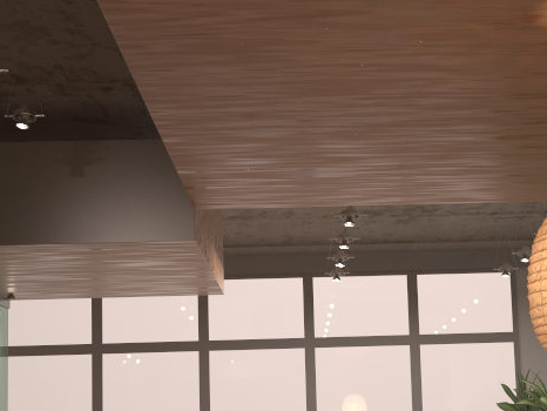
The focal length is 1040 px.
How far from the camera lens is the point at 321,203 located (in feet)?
18.5

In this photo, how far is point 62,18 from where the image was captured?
15.5 ft

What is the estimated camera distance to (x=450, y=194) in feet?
18.0

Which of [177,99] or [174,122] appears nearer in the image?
[177,99]

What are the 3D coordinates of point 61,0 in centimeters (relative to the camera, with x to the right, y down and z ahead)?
(-89, -85, 455)

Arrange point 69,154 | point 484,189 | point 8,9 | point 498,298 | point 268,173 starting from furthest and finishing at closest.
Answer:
point 498,298
point 69,154
point 484,189
point 268,173
point 8,9

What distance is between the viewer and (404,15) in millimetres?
3191

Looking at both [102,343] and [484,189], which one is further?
[102,343]

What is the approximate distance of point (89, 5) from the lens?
4.60 meters

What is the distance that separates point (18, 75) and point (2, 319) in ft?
9.02

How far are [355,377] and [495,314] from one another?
1.52 meters

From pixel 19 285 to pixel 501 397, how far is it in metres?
4.90

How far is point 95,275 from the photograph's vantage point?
6776 mm

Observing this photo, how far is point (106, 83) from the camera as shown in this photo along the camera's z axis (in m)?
5.56

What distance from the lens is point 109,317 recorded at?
10054 mm

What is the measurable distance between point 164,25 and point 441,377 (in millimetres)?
7215

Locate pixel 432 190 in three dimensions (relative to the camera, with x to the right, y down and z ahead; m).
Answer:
(0.83, -0.08, 5.40)

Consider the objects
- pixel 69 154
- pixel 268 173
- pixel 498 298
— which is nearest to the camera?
pixel 268 173

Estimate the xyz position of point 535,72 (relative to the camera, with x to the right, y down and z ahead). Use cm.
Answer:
(93, -47, 368)

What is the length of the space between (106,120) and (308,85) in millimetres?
2619

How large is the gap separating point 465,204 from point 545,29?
17.3ft

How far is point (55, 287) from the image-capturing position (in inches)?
285

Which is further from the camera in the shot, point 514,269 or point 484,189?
point 514,269
